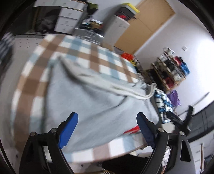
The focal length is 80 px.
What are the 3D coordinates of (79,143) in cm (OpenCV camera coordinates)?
(-7.0, 13.3, 16.8)

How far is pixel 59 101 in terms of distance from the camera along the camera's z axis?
19.5 cm

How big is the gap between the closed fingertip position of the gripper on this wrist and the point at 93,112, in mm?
117

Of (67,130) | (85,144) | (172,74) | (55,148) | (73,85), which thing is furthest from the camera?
(172,74)

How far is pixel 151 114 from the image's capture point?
35.8 centimetres

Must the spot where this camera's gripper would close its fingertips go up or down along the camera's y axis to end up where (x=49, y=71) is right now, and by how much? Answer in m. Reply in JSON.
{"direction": "up", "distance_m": 0.101}

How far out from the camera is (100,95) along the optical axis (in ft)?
0.86

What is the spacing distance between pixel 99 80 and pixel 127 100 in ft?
0.43

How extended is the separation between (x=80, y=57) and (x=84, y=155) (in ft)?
1.19

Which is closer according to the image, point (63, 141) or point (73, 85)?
point (63, 141)

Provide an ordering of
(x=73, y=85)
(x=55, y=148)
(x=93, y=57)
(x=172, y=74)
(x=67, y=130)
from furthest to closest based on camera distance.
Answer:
(x=172, y=74)
(x=93, y=57)
(x=73, y=85)
(x=67, y=130)
(x=55, y=148)

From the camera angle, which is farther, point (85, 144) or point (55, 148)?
point (85, 144)

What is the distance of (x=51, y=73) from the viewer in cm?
22.0

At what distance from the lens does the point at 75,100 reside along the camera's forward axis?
0.733 ft

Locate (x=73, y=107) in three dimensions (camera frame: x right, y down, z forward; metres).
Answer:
(-0.093, 0.045, 0.212)

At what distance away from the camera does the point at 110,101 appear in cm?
27.1

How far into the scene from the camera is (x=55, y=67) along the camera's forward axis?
0.22m

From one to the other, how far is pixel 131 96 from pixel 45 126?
1.023 ft

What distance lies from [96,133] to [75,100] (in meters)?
0.11

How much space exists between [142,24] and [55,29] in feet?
5.00

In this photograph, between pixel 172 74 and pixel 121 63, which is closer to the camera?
pixel 121 63

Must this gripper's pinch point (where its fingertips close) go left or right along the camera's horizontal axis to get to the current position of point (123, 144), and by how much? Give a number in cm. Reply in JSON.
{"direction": "right", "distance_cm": 5.5}

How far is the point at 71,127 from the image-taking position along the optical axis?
0.277ft

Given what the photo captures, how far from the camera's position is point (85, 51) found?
369mm

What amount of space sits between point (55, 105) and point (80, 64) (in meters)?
0.20

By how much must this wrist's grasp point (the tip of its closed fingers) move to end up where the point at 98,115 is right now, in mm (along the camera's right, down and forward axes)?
(-25, 40, 109)

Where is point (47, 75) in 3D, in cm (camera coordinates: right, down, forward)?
(-19.0, -4.9, 21.0)
